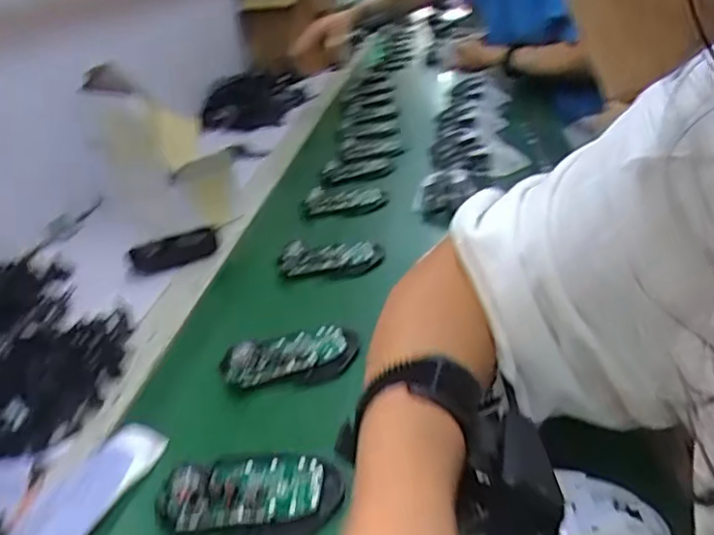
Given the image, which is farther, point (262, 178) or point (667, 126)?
point (262, 178)

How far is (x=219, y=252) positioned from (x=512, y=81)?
2.778ft

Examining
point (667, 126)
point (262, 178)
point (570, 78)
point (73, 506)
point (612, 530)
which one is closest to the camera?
point (667, 126)

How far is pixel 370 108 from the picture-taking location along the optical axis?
1.384m

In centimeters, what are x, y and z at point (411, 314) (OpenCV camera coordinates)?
(2.8, 2.4, 32.7)

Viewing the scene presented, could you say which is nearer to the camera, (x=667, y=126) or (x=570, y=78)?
(x=667, y=126)

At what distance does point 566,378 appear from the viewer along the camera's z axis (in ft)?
1.116

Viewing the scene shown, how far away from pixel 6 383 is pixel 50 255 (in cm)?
32.2

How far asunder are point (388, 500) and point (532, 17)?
1.282 metres

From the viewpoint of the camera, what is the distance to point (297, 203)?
885 millimetres

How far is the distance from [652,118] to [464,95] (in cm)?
108.2

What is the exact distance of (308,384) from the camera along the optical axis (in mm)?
505

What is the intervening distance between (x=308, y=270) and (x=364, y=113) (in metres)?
0.725

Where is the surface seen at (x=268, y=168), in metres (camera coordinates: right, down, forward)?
(-0.160, -0.179, 1.136)

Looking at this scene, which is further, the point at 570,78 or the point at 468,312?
the point at 570,78

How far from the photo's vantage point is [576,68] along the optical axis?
1274 millimetres

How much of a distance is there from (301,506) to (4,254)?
104.9 centimetres

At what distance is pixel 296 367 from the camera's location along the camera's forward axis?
1.695ft

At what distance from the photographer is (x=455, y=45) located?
1.544 m

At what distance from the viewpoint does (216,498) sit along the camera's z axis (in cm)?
39.0

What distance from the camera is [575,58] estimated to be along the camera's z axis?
1266 millimetres

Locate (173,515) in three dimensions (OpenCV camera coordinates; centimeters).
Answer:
(-11.3, 15.3, 38.9)

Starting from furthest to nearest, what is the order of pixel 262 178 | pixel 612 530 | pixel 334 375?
pixel 262 178
pixel 334 375
pixel 612 530
